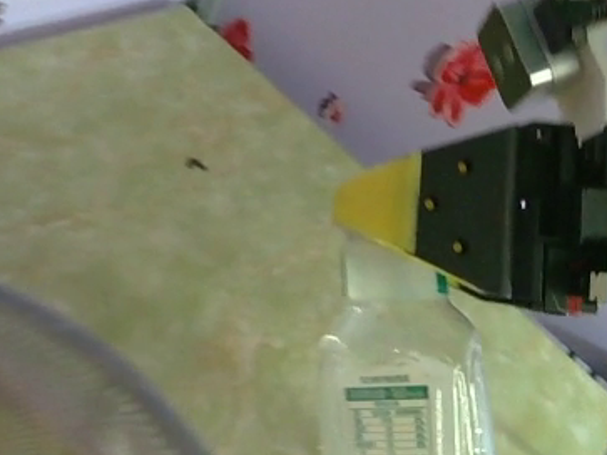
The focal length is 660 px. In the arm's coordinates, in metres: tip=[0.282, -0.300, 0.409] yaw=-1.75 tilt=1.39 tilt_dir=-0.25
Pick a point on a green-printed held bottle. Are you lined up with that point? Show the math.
Green-printed held bottle: pixel (403, 440)
Going straight down, the gripper lands: below the picture
Offset right in the picture ≈ 0.084 m
Offset up in the picture ≈ 0.055 m
Picture right, in the arm's axes = (cos(yaw), sin(yaw)) = (cos(-1.75), sin(-1.75)) = (-0.178, -0.984)
Picture up, in the arm's axes = (-sin(yaw), cos(yaw)) = (0.984, -0.178)
Move = offset right × picture right + offset up × picture up = 0.084 × (-0.178, -0.984) + 0.055 × (0.984, -0.178) = (0.039, -0.092) m
Goal = tip + move = (0.282, -0.300) + (0.039, -0.092) = (0.321, -0.392) m
Length of the move = √(0.039² + (-0.092)²) = 0.100 m
Lined up (within 0.02 m)? 0.100 ≥ 0.02, so no
